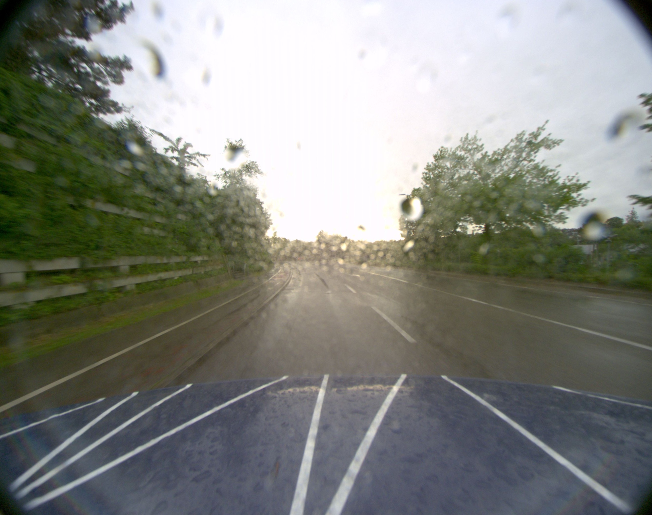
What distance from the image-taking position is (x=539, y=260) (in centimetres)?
1072

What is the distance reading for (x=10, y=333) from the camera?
403cm

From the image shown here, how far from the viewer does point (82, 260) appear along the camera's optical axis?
18.4ft

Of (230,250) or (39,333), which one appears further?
(230,250)

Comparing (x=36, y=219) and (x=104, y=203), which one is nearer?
(x=36, y=219)

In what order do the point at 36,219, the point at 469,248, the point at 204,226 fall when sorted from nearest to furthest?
1. the point at 36,219
2. the point at 204,226
3. the point at 469,248

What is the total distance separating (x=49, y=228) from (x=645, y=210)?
622 inches

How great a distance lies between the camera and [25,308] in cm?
439

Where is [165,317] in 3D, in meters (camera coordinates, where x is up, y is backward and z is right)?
(-1.65, -6.51, -4.60)

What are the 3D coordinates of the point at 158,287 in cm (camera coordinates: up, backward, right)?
(-97, -801, -591)

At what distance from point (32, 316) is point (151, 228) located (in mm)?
4904

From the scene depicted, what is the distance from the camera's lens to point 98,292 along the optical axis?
5830 millimetres

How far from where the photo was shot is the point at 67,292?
511 cm

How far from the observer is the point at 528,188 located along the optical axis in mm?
12693

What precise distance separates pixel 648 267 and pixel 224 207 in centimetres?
2560

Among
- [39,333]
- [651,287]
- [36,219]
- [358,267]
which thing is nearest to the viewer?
[39,333]

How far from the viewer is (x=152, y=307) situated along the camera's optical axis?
24.2ft

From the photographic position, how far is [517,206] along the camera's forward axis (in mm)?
14743

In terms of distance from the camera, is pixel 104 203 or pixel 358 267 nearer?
pixel 104 203

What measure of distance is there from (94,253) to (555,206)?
21.5 metres

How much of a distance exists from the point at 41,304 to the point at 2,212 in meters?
1.82

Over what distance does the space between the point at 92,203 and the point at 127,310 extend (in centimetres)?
326

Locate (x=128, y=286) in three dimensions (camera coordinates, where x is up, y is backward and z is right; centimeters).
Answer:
(-77, -679, -589)
